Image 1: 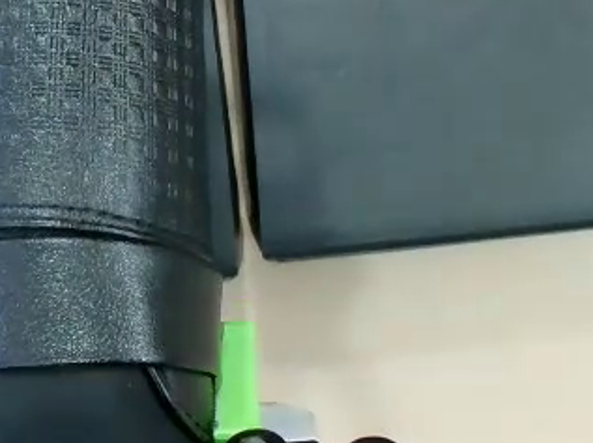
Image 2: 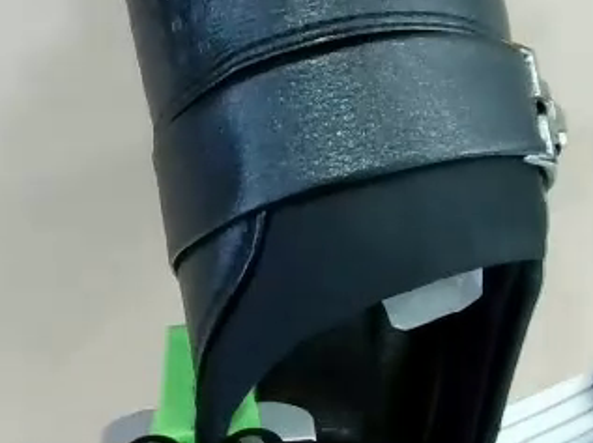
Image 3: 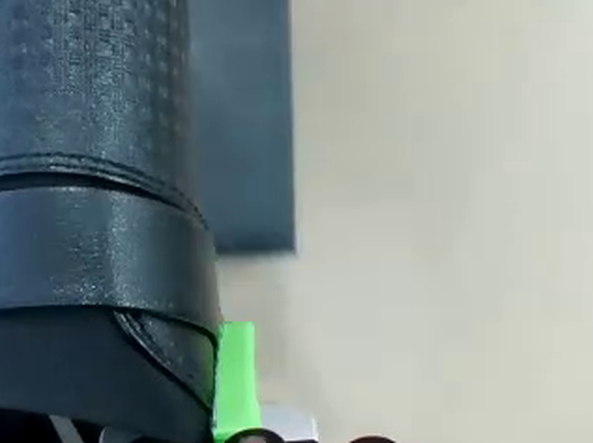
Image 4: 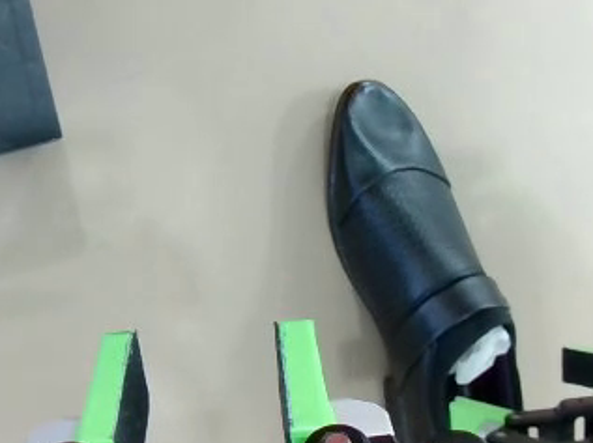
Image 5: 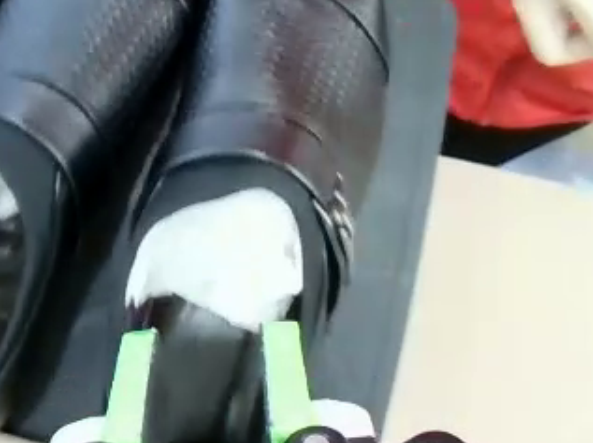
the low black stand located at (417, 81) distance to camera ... 12.2 inches
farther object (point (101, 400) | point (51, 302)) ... point (101, 400)
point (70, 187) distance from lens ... 8.5 inches
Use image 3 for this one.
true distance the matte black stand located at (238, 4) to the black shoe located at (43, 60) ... 8.4 inches
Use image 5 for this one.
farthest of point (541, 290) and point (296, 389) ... point (541, 290)
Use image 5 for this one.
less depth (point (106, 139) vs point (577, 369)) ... point (106, 139)
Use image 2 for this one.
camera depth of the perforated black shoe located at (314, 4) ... 4.0 inches
